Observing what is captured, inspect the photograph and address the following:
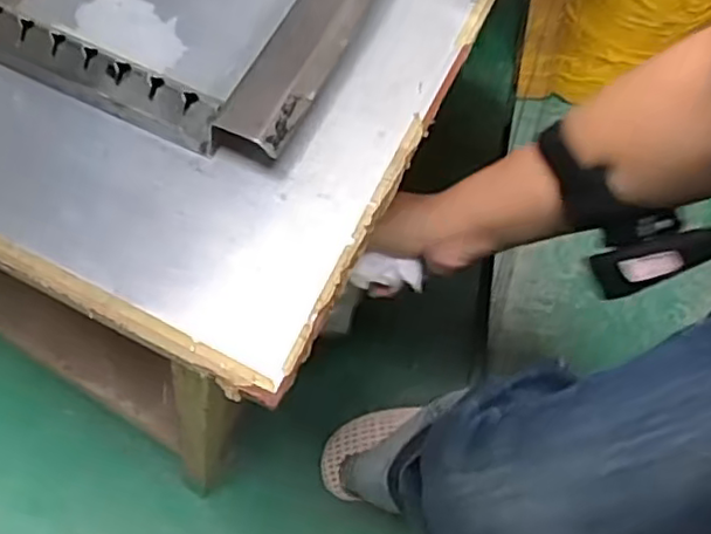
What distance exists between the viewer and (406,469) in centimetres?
59.6

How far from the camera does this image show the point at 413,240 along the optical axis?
551 millimetres

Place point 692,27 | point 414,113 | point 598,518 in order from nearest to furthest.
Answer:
point 598,518 < point 414,113 < point 692,27

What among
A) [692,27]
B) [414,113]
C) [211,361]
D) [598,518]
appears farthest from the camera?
[692,27]

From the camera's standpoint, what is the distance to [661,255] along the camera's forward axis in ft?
1.451

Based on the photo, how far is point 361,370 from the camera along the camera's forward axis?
83.6 cm

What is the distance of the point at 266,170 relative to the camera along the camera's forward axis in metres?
0.379

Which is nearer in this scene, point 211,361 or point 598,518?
point 211,361

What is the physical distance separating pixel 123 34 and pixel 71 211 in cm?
12.3

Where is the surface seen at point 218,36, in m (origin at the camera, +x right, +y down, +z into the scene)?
(-0.081, -0.131, 0.413)

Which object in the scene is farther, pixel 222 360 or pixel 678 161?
pixel 678 161

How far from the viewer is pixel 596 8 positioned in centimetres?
99.8

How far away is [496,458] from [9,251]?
10.89 inches

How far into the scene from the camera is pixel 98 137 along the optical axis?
0.374m

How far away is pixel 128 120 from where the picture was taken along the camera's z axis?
376mm

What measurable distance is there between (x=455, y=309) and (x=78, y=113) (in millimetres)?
558

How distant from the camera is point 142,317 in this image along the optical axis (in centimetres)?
32.8

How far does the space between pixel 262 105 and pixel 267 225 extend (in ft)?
0.193

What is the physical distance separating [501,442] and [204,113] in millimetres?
241

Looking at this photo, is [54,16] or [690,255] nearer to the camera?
[54,16]

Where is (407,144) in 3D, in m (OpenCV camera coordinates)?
(0.025, -0.065, 0.402)

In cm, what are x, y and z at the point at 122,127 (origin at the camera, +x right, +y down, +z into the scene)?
(-12.6, -7.5, 37.7)

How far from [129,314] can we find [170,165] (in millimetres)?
87
